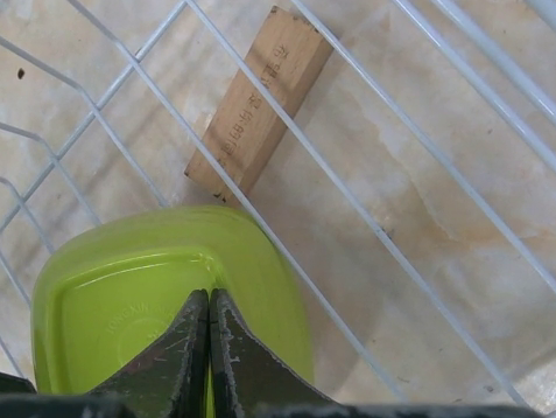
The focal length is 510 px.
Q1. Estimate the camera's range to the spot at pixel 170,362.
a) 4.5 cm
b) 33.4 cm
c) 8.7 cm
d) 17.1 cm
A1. c

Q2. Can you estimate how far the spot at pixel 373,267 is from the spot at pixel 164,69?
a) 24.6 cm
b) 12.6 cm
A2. b

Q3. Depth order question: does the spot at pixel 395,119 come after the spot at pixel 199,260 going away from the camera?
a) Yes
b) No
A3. a

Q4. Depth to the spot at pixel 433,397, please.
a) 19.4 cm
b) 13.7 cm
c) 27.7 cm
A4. a

